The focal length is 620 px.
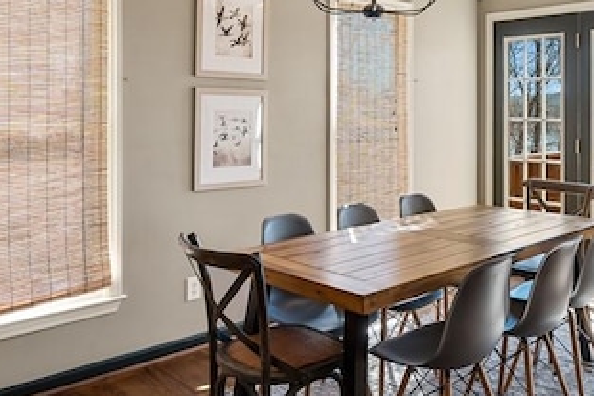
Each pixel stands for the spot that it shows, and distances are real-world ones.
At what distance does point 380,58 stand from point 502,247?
2281mm

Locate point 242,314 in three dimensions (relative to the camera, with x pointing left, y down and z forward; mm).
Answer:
(291, 666, 3864)

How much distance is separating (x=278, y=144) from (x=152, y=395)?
1.53m

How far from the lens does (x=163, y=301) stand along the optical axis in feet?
11.9

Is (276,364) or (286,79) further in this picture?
(286,79)

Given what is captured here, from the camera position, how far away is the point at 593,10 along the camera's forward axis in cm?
428

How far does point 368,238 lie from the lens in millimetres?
2902

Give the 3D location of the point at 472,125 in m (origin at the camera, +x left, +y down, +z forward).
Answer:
(-1.54, -0.63, 5.23)

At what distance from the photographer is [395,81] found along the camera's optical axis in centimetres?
463

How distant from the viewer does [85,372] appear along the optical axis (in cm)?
341

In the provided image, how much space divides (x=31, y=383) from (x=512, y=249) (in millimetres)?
2297

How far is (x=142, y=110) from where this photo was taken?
3.40 metres

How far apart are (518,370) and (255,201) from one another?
1.78 meters

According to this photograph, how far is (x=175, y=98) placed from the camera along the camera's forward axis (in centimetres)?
349

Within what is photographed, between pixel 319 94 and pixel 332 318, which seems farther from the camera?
pixel 319 94

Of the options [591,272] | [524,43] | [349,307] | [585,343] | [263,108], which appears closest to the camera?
[349,307]

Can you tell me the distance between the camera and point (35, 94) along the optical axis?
3.14m

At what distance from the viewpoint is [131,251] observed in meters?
3.47

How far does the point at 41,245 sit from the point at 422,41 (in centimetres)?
301

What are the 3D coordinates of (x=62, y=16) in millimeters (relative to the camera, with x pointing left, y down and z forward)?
(1111, -892, 3160)

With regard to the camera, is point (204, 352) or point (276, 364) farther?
point (204, 352)

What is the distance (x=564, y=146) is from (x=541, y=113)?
0.34m

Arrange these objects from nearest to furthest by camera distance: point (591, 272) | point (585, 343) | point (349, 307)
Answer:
point (349, 307), point (591, 272), point (585, 343)
